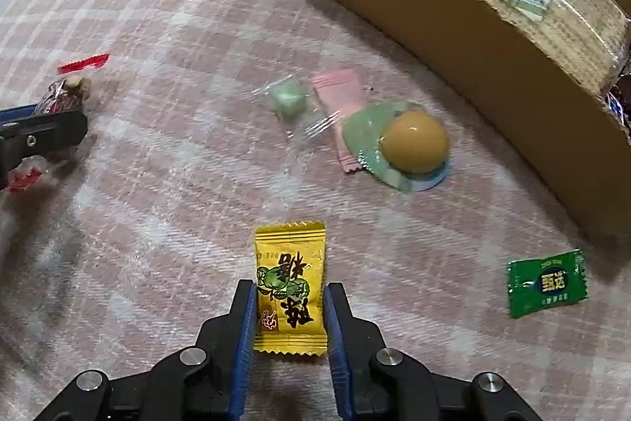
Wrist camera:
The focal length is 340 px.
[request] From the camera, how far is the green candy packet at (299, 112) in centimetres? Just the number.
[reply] 15.2
